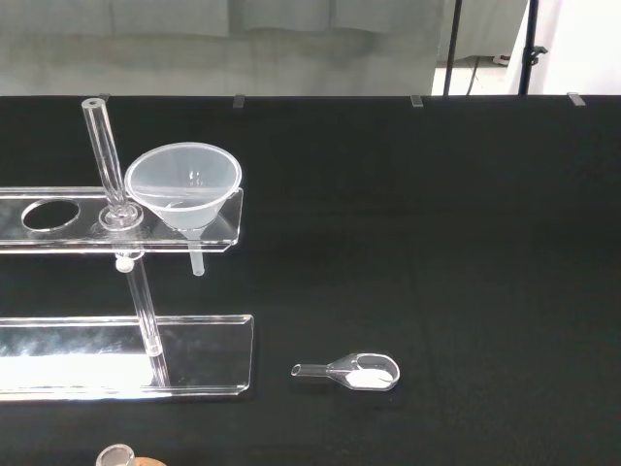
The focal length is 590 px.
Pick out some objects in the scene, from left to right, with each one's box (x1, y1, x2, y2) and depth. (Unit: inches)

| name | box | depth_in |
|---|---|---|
| clear acrylic funnel stand | [0, 98, 253, 401] | 19.7 |
| clear plastic funnel | [125, 143, 242, 275] | 20.0 |
| clear plastic scoop | [291, 353, 400, 391] | 23.4 |
| black metal tripod | [443, 0, 548, 96] | 52.8 |

